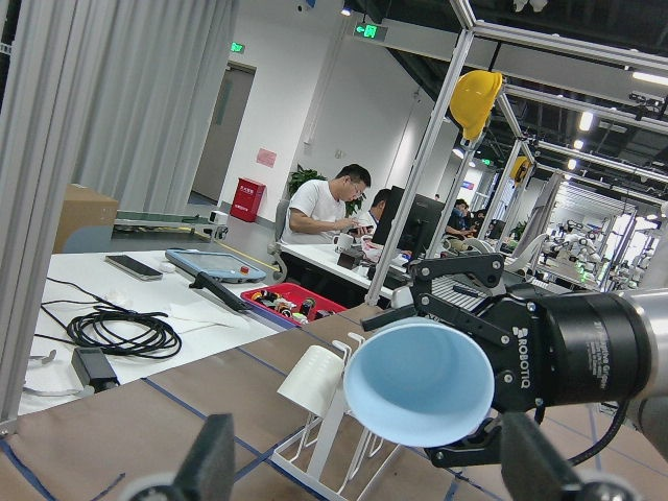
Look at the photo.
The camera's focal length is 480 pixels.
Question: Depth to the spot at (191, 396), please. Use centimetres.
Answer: approx. 75.9 centimetres

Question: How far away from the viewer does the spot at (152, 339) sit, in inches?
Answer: approx. 40.3 inches

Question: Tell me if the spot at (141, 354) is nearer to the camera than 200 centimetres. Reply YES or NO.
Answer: YES

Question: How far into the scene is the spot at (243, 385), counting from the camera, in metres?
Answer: approx. 0.844 metres

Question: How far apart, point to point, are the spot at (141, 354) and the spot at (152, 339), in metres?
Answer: approx. 0.056 metres

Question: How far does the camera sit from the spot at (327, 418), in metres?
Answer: approx. 0.630 metres

